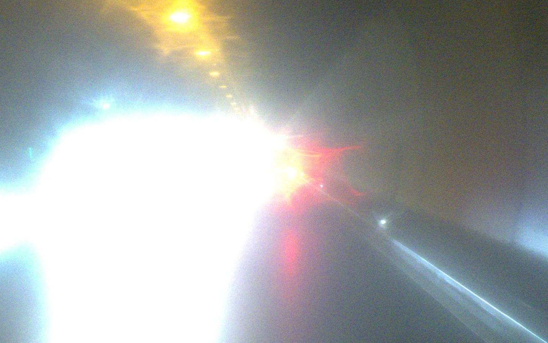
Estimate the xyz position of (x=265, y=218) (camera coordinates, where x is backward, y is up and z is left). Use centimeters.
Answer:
(-2639, -101, 19)

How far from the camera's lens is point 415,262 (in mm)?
16211

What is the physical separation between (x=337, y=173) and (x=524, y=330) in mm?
16284

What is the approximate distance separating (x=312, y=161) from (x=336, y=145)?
634 mm

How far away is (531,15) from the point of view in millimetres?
16786

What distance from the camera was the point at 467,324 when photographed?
1050cm

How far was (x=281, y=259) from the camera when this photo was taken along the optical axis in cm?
2637

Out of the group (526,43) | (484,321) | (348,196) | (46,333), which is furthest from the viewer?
(348,196)

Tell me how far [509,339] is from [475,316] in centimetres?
128

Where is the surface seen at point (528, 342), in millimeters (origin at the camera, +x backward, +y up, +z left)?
(-9453, -1310, -1963)

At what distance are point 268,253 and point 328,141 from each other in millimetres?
2736

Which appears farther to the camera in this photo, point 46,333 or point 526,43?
point 526,43

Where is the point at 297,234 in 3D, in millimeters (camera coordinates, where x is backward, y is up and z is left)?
(-26324, -1345, -510)

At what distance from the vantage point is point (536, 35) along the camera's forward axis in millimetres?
15827

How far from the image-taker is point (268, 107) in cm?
2628

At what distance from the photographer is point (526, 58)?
17.2 metres

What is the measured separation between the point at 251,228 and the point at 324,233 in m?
1.58

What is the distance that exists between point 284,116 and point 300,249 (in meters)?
2.89

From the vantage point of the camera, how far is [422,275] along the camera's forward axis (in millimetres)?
14822

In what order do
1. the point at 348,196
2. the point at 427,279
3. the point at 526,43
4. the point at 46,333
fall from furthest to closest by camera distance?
the point at 348,196
the point at 526,43
the point at 427,279
the point at 46,333

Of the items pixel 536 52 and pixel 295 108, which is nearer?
pixel 536 52

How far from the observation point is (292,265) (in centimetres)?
2621

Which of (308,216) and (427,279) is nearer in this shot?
(427,279)
